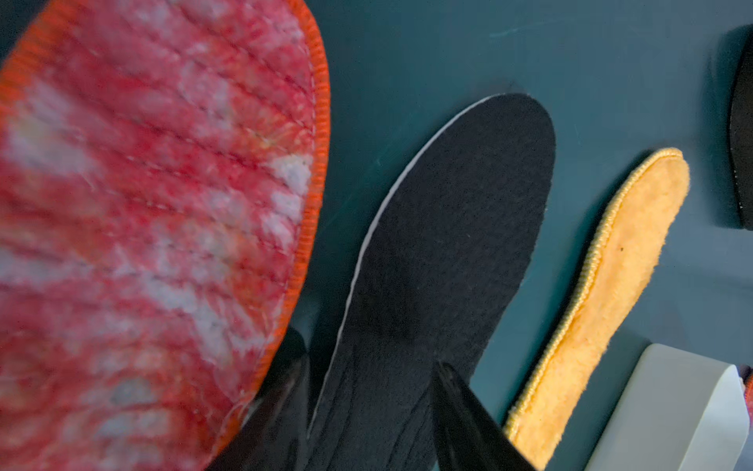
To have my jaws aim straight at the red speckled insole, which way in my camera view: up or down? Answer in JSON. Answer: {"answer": "up"}
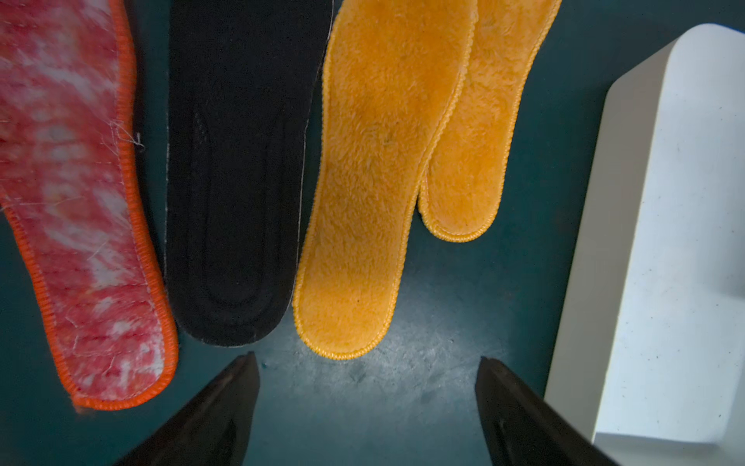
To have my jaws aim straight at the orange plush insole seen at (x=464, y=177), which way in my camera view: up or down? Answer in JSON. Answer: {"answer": "up"}
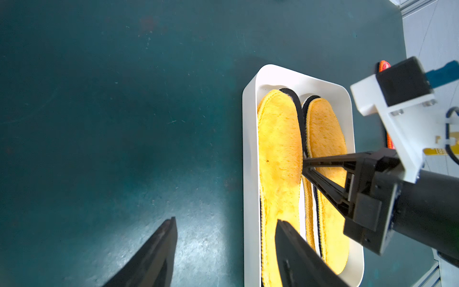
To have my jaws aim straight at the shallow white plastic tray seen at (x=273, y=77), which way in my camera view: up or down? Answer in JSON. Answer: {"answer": "up"}
